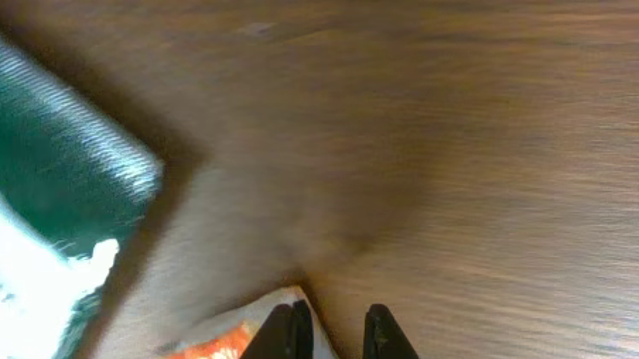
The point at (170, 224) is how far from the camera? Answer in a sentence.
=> The distance between the lens and the point at (170, 224) is 0.135 meters.
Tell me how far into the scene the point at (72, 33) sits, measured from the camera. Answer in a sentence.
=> From the lens, the point at (72, 33) is about 0.133 meters away.
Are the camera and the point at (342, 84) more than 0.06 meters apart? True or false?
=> true
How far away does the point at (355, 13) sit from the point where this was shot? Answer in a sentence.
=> The estimated depth of the point at (355, 13) from the camera is 0.104 meters.
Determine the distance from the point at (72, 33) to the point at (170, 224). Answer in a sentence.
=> Measured in 3D, the distance from the point at (72, 33) to the point at (170, 224) is 0.063 meters.
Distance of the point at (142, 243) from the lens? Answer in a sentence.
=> The picture puts the point at (142, 243) at a depth of 0.140 meters.
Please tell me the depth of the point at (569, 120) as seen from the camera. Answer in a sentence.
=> The picture puts the point at (569, 120) at a depth of 0.094 meters.
